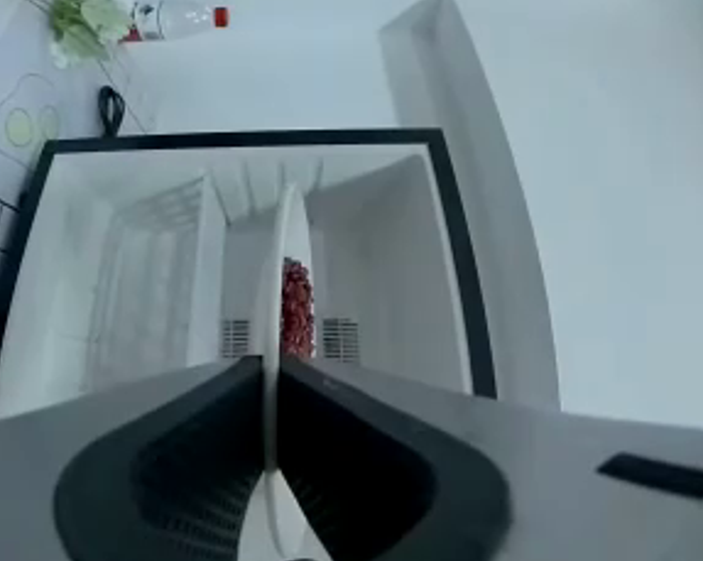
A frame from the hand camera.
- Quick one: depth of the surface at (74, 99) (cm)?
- 36.9 centimetres
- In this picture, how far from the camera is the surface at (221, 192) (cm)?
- 40.0 centimetres
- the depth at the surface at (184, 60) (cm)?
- 71.6 centimetres
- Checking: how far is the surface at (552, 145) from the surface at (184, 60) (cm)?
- 83.0 centimetres
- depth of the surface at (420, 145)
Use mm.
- 370 millimetres
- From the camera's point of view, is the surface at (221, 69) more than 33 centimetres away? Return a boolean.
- true
